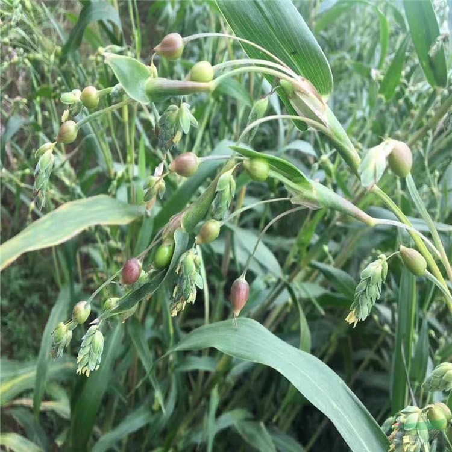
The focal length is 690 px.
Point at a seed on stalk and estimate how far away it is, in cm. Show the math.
Location: (238, 296)
Edges: (234, 324), (242, 277)
Size in the image = sqrt((242 - 234)**2 + (324 - 277)**2) = 48 px
Physical size ~ 1.3 cm
Depth = focal length * physical size / size in the image = 690 * 1.3 / 48 = 18.7 cm
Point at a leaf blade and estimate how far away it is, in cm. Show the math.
Location: (130, 76)
Edges: (113, 53), (149, 102)
Size in the image = sqrt((149 - 113)**2 + (102 - 53)**2) = 61 px
Physical size ~ 1.4 cm
Depth = focal length * physical size / size in the image = 690 * 1.4 / 61 = 15.8 cm
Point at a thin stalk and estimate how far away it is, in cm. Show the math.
Location: (235, 38)
Edges: (184, 37), (287, 66)
Size in the image = sqrt((287 - 184)**2 + (66 - 37)**2) = 107 px
Physical size ~ 2.7 cm
Depth = focal length * physical size / size in the image = 690 * 2.7 / 107 = 17.4 cm
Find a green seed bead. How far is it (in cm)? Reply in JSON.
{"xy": [400, 159], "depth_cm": 16.4}
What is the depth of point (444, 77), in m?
0.270
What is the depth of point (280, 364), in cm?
20.5
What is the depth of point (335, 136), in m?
0.178
